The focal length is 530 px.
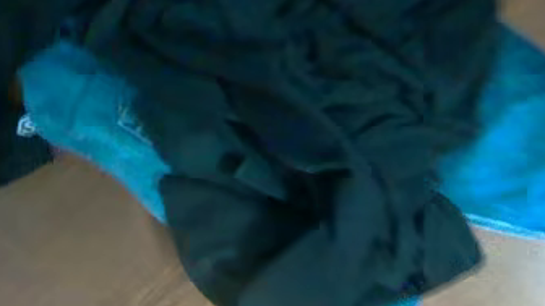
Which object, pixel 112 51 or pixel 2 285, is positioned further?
pixel 2 285

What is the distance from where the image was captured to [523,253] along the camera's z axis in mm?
354

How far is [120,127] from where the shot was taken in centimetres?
35.7

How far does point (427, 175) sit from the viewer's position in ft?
1.004

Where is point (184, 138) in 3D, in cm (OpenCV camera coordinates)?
(-5.4, -0.9, 33.4)

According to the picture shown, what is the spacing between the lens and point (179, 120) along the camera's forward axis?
33.4cm

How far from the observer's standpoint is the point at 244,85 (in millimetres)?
278

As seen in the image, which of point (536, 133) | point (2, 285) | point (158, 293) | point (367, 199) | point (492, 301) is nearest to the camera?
point (367, 199)

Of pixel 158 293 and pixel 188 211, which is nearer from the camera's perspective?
pixel 188 211

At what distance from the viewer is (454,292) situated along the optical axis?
0.365 meters

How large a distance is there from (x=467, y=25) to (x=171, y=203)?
0.219 metres

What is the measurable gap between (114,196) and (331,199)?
22.9 centimetres

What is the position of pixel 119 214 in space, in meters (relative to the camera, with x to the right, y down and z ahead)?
(-0.121, 0.049, 0.431)

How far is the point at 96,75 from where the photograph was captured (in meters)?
0.366

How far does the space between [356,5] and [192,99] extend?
109 mm

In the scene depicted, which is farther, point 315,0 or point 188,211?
point 188,211

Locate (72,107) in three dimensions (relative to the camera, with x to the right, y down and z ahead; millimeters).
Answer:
(-139, -32, 381)

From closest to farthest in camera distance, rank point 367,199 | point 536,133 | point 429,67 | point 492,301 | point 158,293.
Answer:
point 367,199
point 429,67
point 536,133
point 492,301
point 158,293

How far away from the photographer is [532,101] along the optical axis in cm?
33.3

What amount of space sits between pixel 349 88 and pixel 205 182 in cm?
10.9

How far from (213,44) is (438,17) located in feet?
0.455

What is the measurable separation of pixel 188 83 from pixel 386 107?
11.4 cm

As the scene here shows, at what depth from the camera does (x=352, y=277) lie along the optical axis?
291 mm
